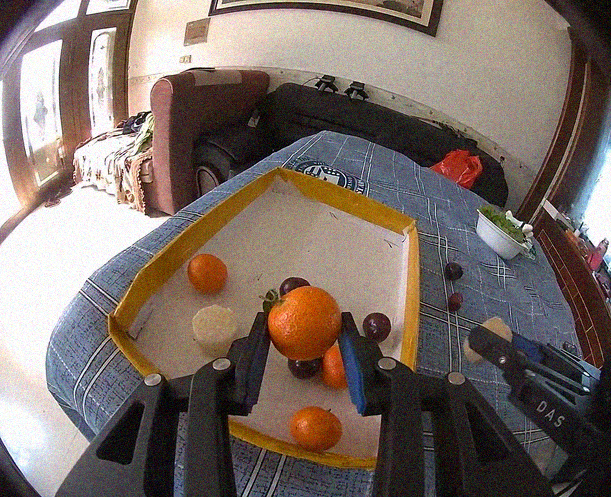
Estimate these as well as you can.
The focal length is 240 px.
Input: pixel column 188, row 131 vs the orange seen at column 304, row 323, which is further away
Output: pixel column 188, row 131
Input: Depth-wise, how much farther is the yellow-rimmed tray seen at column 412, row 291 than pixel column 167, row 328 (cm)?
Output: about 5.2 cm
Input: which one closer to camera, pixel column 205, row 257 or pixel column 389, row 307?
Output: pixel column 205, row 257
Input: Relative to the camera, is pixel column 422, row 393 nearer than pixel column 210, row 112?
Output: yep
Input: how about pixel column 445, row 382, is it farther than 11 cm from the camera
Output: nope
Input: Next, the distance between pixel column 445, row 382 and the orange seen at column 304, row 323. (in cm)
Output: about 6.2 cm
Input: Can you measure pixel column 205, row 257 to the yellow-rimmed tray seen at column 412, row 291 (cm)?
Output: about 20.5 cm
